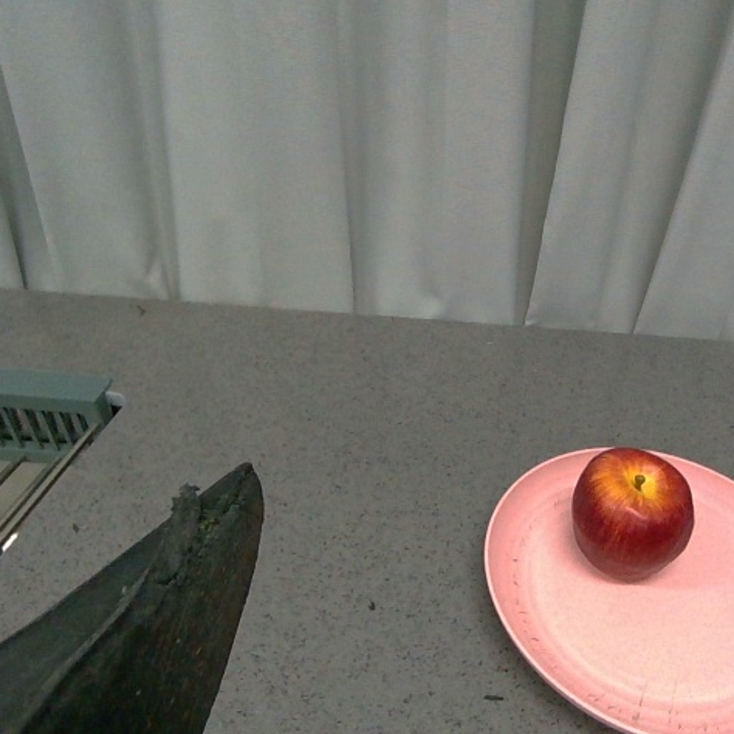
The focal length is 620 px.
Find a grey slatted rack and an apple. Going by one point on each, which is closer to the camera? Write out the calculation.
Grey slatted rack: pixel (16, 432), depth ≈ 57.6 cm
Apple: pixel (631, 513), depth ≈ 38.1 cm
Comparison: 38.1 < 57.6
Answer: apple
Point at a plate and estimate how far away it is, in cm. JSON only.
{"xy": [658, 643], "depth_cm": 37.8}
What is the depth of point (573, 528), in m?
0.445
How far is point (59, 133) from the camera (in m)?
0.618
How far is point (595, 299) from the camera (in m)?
0.695
